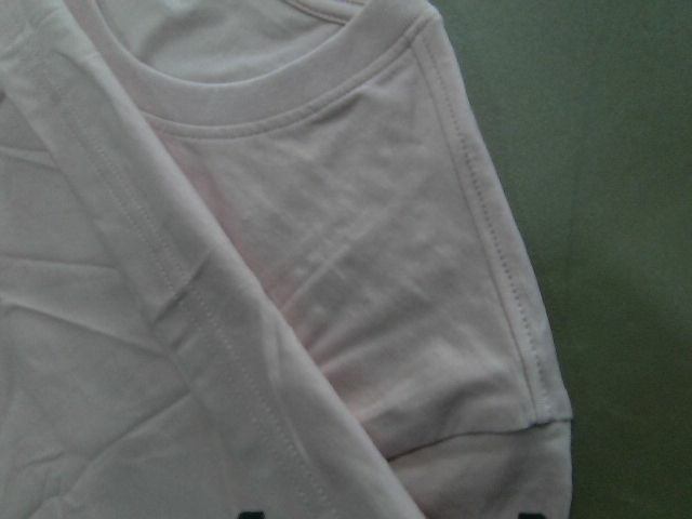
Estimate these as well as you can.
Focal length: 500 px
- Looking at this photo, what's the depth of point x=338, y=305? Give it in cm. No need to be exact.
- 16cm
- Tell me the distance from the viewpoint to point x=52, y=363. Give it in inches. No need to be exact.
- 7in
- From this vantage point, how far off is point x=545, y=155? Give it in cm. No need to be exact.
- 16cm
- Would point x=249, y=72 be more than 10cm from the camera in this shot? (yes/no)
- Yes
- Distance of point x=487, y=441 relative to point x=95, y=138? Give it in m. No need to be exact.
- 0.17m
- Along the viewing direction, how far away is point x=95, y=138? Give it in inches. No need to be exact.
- 7in
